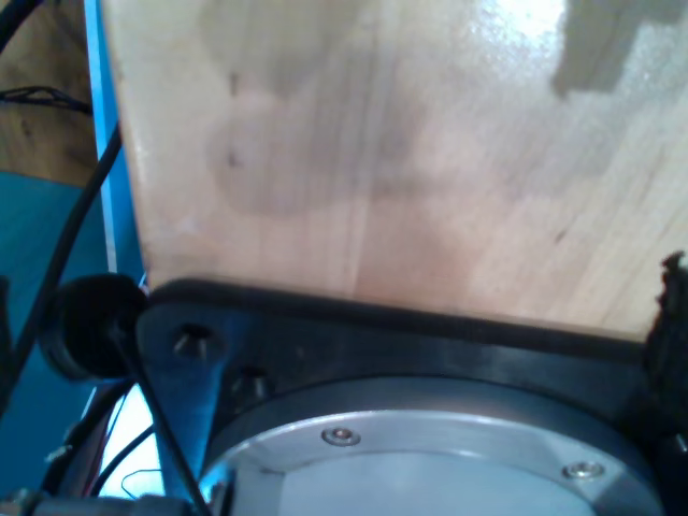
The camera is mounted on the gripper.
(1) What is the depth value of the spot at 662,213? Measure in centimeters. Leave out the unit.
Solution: 11.4
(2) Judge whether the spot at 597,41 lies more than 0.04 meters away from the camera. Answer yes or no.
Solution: Yes
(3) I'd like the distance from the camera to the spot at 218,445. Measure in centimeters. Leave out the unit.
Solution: 15.1
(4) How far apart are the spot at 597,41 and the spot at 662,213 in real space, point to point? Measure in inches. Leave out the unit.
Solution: 1.4
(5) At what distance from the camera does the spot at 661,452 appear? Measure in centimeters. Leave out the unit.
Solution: 15.8
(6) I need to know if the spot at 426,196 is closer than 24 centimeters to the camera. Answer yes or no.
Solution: Yes
